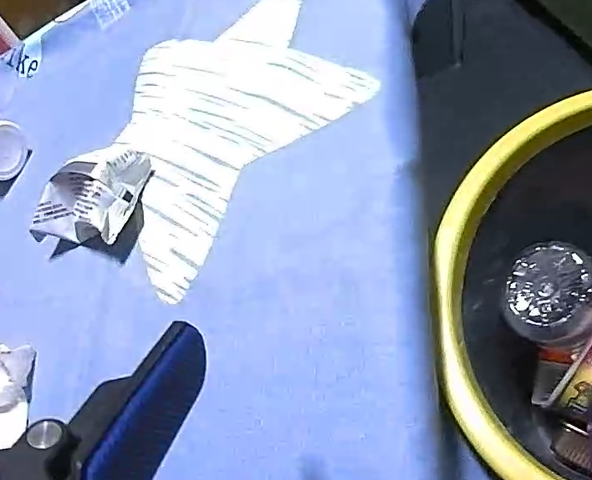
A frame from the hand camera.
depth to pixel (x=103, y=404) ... 89 millimetres
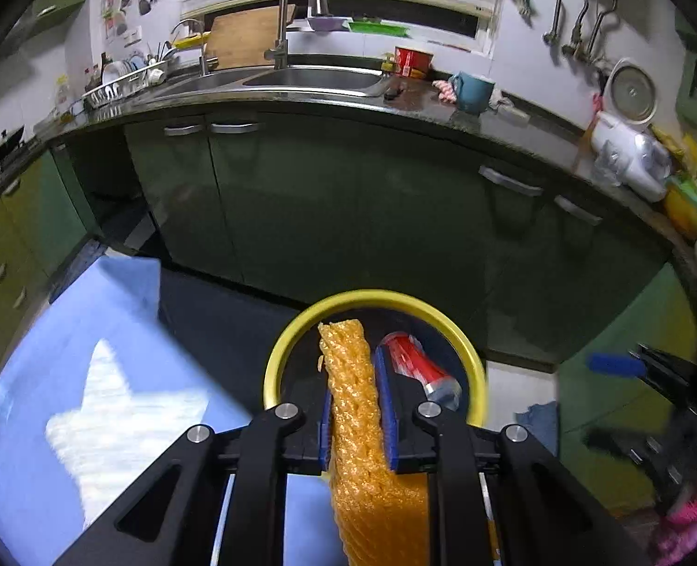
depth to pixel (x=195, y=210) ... 833 millimetres
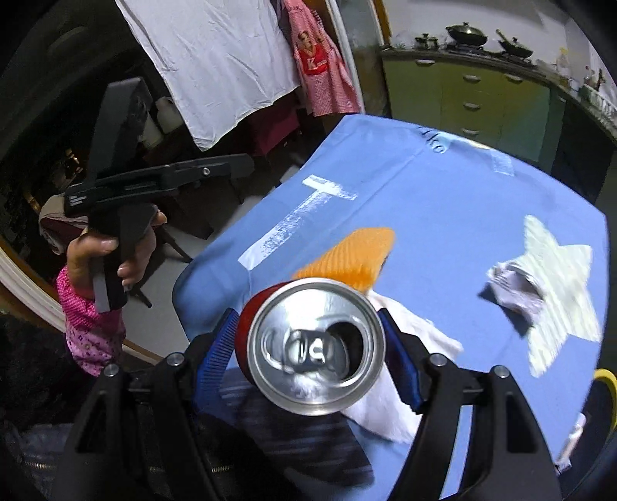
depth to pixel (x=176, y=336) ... 1193 millimetres
